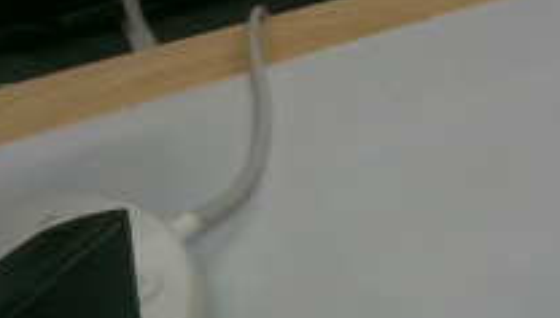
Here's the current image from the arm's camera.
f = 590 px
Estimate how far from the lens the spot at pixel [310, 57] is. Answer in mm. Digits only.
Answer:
376
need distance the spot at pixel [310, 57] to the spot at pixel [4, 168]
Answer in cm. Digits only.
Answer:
18.1
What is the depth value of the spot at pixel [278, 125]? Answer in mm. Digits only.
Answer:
326
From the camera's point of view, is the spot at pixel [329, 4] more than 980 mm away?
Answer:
No.
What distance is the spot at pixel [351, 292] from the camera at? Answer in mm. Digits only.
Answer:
233
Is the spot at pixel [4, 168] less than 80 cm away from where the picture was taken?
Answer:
Yes.
